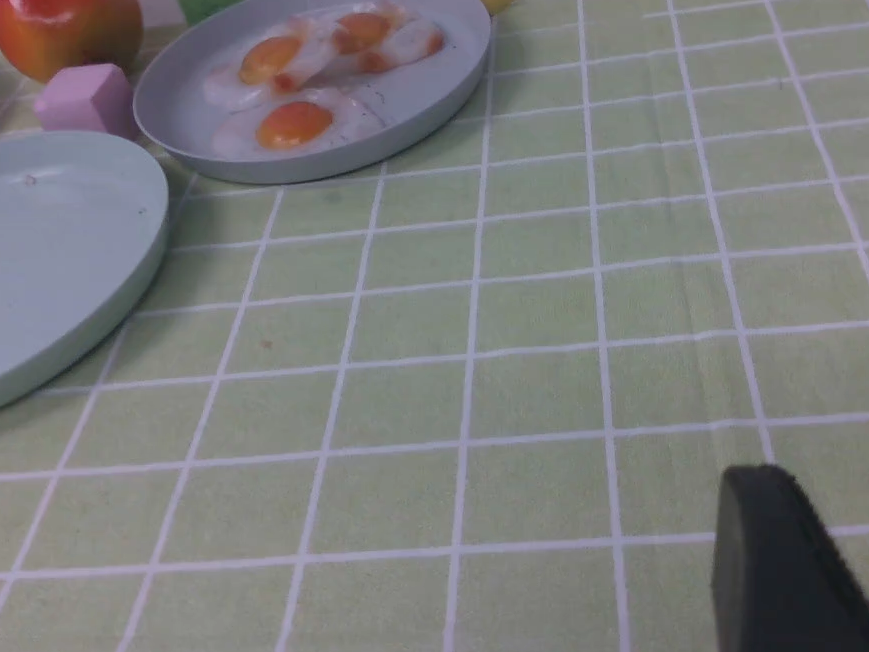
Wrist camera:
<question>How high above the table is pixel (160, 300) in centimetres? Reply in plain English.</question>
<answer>Its height is 0.0 centimeters.</answer>
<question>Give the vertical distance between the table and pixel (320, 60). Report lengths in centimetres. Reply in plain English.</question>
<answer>It's 2.0 centimeters up.</answer>
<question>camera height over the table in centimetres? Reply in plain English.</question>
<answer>The camera is at 23.6 centimeters.</answer>
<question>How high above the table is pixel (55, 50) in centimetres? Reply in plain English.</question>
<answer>Its height is 3.6 centimeters.</answer>
